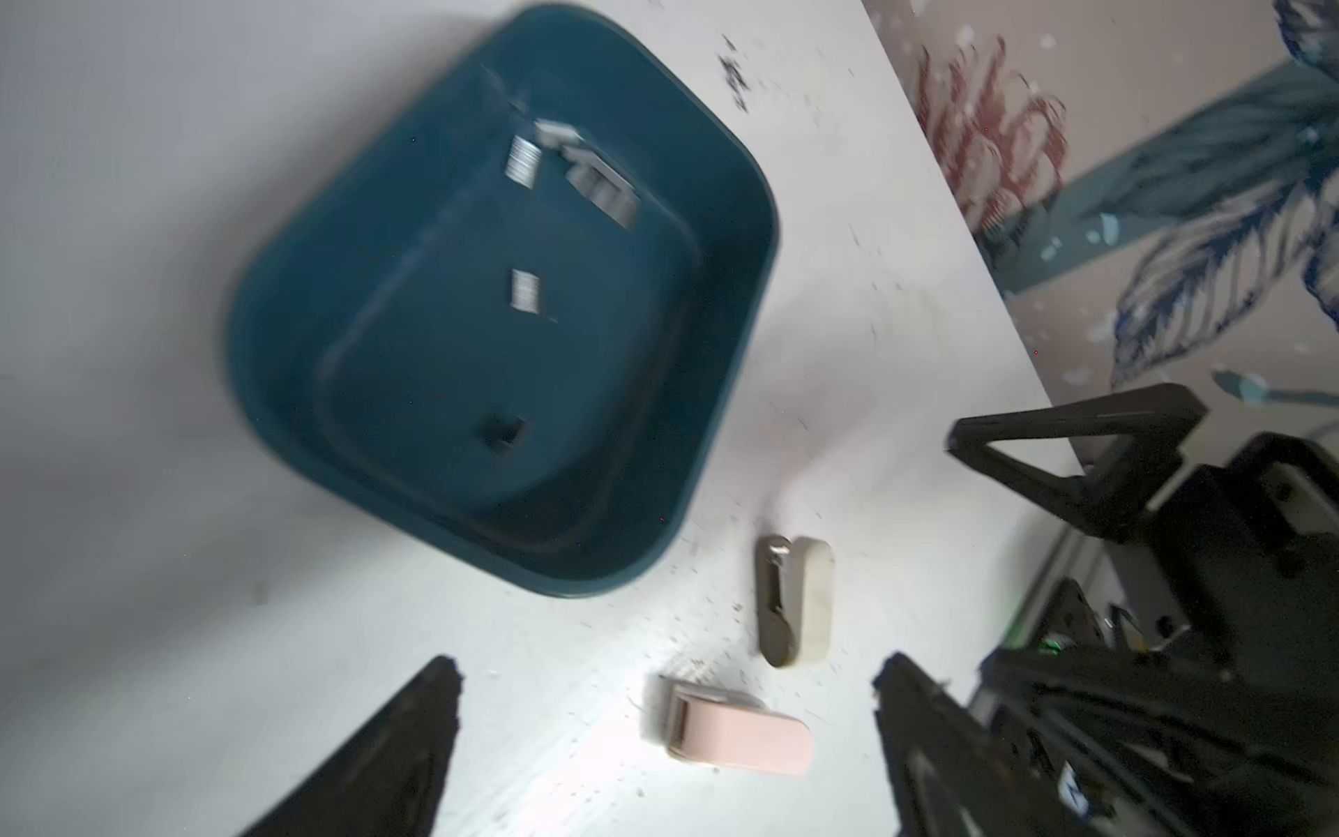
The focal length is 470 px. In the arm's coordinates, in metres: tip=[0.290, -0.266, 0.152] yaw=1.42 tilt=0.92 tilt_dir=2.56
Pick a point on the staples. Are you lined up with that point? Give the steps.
Staples: pixel (524, 162)
Going straight down, the gripper lands at: (507, 631)
Error right in the image ≈ -0.018 m (measured parallel to the ground, though from here the point appears right of the landing spot)
Error up in the image ≈ 0.226 m
Image right, in the arm's axes = (cos(yaw), sin(yaw)) = (cos(1.42), sin(1.42)) = (0.150, 0.989)
Image up, in the arm's axes = (-sin(yaw), cos(yaw)) = (-0.989, 0.150)
Move = error right * image right + error up * image up = -0.018 * (0.150, 0.989) + 0.226 * (-0.989, 0.150) = (-0.226, 0.016) m
Goal = tip + move = (0.290, -0.266) + (-0.226, 0.016) = (0.064, -0.250) m
Length of the move = sqrt((-0.226)^2 + 0.016^2) = 0.227 m
Lined up (within 0.02 m)? 0.227 >= 0.02, so no
